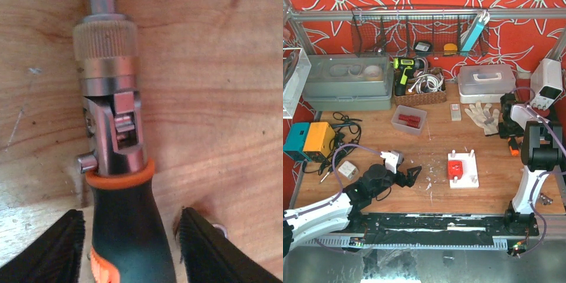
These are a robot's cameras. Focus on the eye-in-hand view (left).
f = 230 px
range the screwdriver handle at (x=127, y=230) to the surface at (x=110, y=173)	2 cm.
the surface at (x=104, y=17) range from camera	7 cm.
closer: the surface at (x=250, y=28) or the surface at (x=25, y=130)	The surface at (x=25, y=130).
